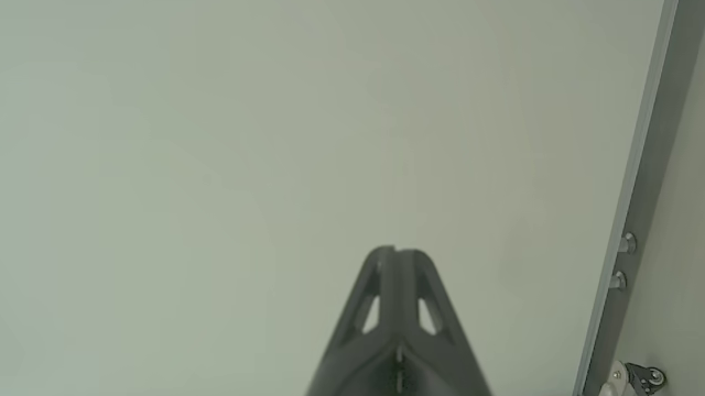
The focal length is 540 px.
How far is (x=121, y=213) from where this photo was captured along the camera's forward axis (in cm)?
83.6

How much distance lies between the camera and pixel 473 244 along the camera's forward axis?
0.882 m

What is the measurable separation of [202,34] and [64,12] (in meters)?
0.168

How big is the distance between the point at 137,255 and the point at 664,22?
0.846 meters

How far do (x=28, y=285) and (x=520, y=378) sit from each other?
0.904 m

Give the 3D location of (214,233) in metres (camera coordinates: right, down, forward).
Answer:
(-0.216, 0.058, 0.858)

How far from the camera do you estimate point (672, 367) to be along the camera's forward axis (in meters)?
0.843

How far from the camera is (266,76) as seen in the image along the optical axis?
0.739m

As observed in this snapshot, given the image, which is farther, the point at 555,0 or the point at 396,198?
the point at 396,198

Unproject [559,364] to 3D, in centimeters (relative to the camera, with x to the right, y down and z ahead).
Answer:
(40.5, 32.9, 102.9)

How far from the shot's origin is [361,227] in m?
0.861

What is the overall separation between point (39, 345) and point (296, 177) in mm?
575

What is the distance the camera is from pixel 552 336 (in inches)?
39.04

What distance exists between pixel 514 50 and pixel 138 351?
809 millimetres

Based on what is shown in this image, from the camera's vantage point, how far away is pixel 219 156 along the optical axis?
0.795 metres

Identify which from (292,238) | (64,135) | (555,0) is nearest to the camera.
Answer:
(555,0)

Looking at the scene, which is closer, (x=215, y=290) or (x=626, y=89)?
(x=626, y=89)

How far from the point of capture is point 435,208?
0.845 meters

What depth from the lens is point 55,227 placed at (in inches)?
33.18

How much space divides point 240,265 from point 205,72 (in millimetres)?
319

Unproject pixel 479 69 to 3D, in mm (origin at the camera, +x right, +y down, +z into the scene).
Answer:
(174, -175, 739)

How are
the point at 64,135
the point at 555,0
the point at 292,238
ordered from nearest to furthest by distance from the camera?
the point at 555,0, the point at 64,135, the point at 292,238
